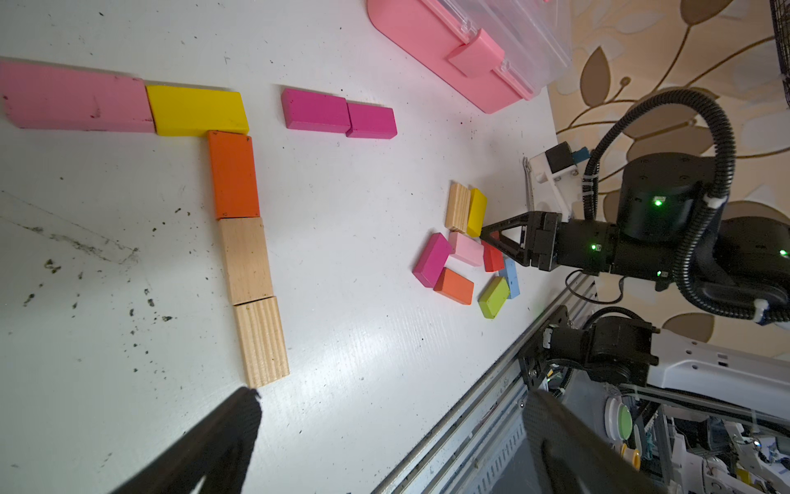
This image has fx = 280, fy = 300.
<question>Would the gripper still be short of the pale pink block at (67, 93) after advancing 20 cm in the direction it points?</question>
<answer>no</answer>
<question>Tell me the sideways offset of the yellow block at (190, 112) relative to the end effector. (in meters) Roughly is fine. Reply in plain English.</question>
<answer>To line the gripper up with the yellow block at (190, 112), it needs to move 0.14 m left.</answer>
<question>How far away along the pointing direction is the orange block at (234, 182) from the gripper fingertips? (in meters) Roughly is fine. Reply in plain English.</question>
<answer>Only counting the approach direction, the orange block at (234, 182) is forward of the fingertip plane by 0.14 m.</answer>
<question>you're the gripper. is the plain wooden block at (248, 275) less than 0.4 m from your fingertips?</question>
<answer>yes</answer>
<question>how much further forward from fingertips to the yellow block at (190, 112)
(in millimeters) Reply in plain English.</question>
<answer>In the gripper's forward direction, the gap from the tips to the yellow block at (190, 112) measures 150 mm.</answer>
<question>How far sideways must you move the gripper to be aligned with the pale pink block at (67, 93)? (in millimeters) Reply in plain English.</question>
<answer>Relative to the jaws, the side-to-side position of the pale pink block at (67, 93) is 187 mm left.</answer>
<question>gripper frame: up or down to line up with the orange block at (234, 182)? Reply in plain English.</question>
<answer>In the gripper's own frame, pointing straight at the orange block at (234, 182) requires the gripper to move up.</answer>
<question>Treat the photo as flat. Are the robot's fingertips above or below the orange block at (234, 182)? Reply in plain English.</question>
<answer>In the photo, the robot's fingertips are below the orange block at (234, 182).</answer>
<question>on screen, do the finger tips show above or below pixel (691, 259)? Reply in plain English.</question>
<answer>The finger tips appear below pixel (691, 259) in the photo.</answer>
